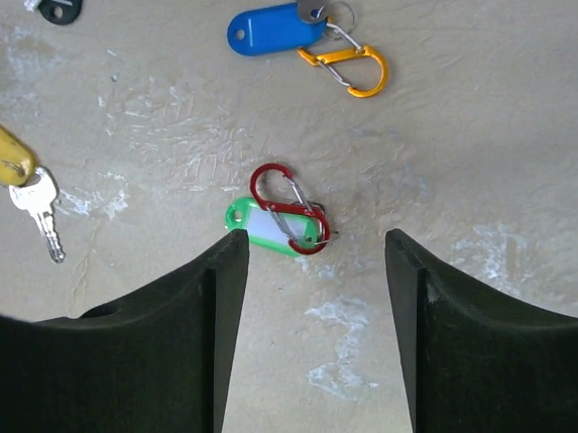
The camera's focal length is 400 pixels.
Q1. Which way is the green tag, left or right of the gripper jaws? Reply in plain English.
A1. With respect to the fingers, the green tag is located on the left.

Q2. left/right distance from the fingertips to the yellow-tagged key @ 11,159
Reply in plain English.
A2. Compared with the fingertips, the yellow-tagged key @ 11,159 sits off to the side by 6 inches to the left.

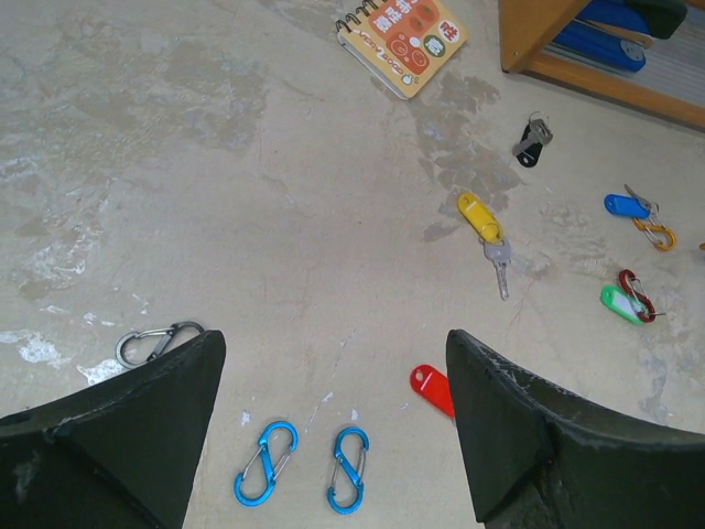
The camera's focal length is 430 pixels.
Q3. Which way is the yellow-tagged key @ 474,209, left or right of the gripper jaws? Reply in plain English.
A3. With respect to the fingers, the yellow-tagged key @ 474,209 is located on the right.

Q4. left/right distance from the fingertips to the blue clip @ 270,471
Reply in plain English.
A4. Compared with the fingertips, the blue clip @ 270,471 sits off to the side by 2 inches to the left.

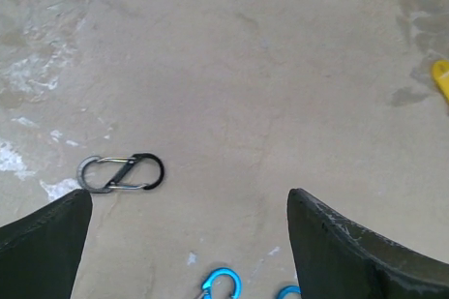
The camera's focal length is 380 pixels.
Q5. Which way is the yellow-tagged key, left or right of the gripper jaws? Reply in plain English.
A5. With respect to the fingers, the yellow-tagged key is located on the right.

